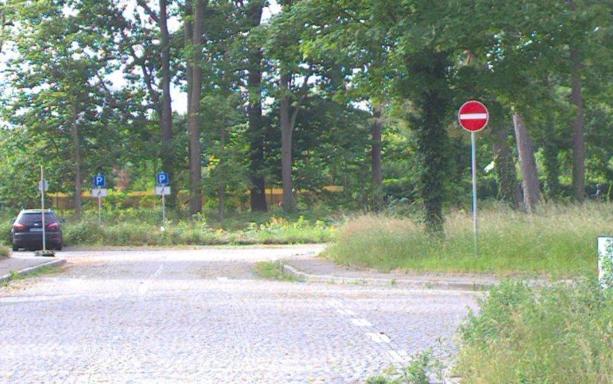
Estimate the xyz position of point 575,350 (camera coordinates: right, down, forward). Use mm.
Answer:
(1845, 1077, 16002)

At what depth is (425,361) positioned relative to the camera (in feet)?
71.5

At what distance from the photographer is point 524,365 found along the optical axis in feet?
56.8

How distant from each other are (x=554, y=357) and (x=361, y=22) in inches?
1358

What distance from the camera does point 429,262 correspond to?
47.3 meters

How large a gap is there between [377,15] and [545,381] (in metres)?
37.0

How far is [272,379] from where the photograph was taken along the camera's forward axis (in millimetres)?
19682

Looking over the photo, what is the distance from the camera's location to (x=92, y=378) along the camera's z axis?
20.1 metres

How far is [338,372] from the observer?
67.1 ft

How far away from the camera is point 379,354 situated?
22716mm

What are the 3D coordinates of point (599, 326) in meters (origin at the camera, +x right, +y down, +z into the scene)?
(1.97, 0.90, 15.76)

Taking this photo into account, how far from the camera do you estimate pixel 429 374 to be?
19389 millimetres

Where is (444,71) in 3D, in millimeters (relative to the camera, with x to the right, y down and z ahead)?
(2990, -2577, 50487)

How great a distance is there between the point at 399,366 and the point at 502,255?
24040 mm

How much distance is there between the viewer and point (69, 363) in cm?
2168
